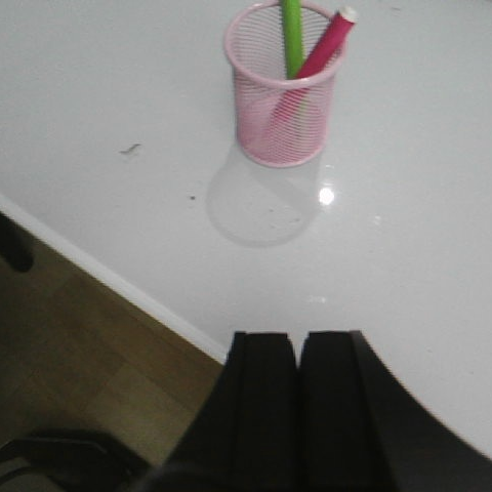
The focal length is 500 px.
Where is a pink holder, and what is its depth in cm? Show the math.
Location: (283, 113)
Edge pixels: (233, 90), (333, 76)
Size in the image = √((333 - 233)² + (90 - 76)²) = 101 px
Actual size ≈ 7.4 cm
Depth = focal length · actual size / size in the image = 500 · 7.4 / 101 = 36.6 cm
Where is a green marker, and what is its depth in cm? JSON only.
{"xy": [289, 26], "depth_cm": 37.9}
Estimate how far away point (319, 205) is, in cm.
41.6
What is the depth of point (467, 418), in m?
0.34
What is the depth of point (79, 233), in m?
0.40
